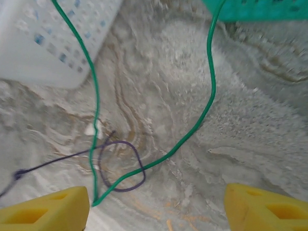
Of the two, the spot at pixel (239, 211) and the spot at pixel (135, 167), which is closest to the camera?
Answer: the spot at pixel (239, 211)
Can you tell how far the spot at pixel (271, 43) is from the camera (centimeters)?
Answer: 15.4 centimeters
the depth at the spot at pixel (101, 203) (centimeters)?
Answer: 17.1 centimeters
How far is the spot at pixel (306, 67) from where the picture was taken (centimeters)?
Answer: 14.0 centimeters
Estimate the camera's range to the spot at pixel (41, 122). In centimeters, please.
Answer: 22.5 centimeters
